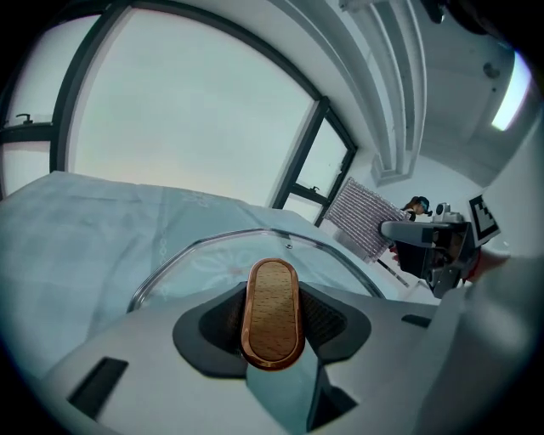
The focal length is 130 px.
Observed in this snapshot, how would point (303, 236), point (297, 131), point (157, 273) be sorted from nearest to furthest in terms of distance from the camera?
point (157, 273)
point (303, 236)
point (297, 131)

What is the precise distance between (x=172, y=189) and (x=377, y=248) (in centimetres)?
63.9

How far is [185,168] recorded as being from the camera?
691 mm

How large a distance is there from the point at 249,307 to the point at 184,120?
3.050ft

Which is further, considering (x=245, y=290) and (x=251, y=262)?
(x=251, y=262)

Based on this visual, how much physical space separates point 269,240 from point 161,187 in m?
0.471

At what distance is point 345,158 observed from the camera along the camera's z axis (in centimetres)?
146.2

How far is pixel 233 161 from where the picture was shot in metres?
0.840

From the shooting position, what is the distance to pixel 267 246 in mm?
354

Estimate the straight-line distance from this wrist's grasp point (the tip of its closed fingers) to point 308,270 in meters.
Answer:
0.236

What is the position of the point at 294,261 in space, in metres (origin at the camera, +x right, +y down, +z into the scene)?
(0.060, 0.113, 0.334)

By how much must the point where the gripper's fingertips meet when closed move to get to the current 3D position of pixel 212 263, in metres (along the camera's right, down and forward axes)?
(-0.120, 0.029, 0.108)

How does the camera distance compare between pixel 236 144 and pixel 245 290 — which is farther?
pixel 236 144

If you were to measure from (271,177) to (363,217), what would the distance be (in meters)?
0.984

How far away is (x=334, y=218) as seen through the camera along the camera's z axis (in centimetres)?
21.4

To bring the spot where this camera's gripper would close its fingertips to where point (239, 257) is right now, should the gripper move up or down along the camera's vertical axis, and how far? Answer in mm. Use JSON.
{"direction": "down", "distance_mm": 29}

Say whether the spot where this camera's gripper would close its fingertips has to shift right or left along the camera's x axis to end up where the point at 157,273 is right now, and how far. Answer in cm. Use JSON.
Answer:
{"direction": "left", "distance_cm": 18.1}

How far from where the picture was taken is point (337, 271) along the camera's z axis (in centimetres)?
33.4

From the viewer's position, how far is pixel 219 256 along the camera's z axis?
24.5cm

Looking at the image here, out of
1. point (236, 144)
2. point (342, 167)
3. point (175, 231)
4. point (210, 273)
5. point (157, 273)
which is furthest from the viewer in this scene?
point (342, 167)

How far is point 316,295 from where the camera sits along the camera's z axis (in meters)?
0.074

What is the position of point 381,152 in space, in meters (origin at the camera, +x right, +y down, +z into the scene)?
(1.536, -0.950, 1.365)

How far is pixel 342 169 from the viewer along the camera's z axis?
1.510 meters

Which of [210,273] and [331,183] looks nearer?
[210,273]

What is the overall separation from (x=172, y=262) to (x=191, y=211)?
211 millimetres

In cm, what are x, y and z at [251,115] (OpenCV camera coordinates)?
(-14.4, -70.9, 73.0)

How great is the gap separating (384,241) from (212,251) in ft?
1.018
